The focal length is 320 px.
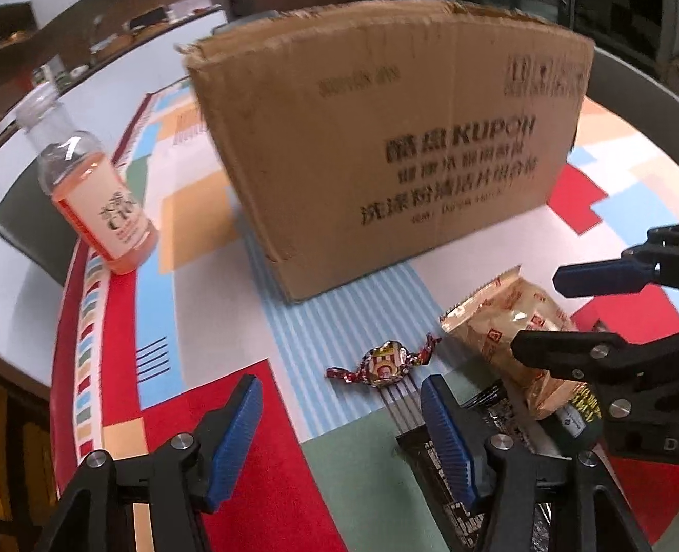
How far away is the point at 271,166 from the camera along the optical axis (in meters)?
0.120

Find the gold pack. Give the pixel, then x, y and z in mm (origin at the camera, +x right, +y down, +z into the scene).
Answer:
(504,326), at (81, 24, 139)

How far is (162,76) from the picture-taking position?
1.345 meters

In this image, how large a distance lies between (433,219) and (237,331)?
143mm

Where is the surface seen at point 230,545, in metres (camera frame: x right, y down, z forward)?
(-0.059, 0.141, 0.114)

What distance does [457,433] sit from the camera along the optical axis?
7.5cm

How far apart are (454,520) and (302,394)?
0.105 meters

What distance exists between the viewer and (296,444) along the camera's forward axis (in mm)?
148

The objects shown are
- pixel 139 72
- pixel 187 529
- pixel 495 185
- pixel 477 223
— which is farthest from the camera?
pixel 139 72

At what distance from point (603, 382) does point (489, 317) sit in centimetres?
7.5

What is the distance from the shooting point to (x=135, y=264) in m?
0.251

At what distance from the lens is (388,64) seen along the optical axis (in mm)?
102

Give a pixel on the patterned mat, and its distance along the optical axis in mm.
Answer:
(253, 465), 143 mm

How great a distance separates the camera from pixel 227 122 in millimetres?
99

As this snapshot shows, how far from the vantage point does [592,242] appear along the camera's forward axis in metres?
0.197

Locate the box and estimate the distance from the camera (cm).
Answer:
(386,146), 13.3 cm

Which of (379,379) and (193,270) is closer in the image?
(379,379)

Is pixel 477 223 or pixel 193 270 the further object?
pixel 193 270

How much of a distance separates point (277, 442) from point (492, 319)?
0.130 m

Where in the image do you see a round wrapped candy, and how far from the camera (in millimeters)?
[386, 365], 151 millimeters

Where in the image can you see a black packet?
(441,493)

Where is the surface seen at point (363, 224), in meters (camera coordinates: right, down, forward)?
(0.013, -0.027, 0.166)
